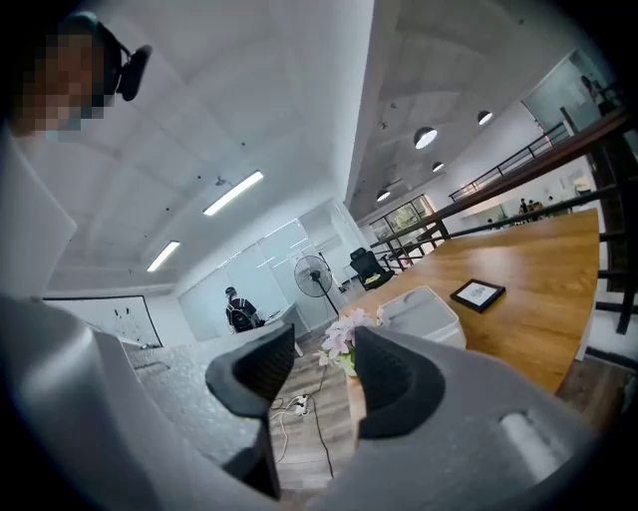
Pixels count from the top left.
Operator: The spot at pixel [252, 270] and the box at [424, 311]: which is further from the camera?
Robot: spot at pixel [252, 270]
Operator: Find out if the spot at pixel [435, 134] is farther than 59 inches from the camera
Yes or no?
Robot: yes
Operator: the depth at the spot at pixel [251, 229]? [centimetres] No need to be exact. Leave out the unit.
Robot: 348
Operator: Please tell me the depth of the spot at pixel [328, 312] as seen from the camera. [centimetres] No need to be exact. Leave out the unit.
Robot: 307
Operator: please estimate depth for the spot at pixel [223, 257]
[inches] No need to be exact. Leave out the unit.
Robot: 136
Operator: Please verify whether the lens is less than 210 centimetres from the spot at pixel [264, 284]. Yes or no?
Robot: no
